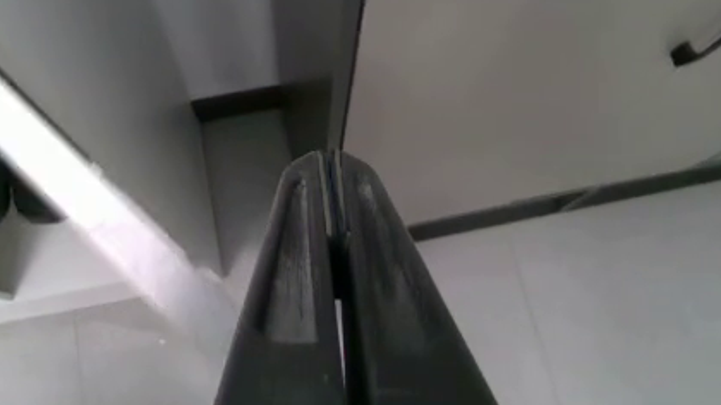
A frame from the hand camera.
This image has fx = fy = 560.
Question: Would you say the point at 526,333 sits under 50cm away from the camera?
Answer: nope

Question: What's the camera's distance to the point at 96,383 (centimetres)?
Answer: about 88.1cm

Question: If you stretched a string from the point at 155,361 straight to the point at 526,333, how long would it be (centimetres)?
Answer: about 60.6cm

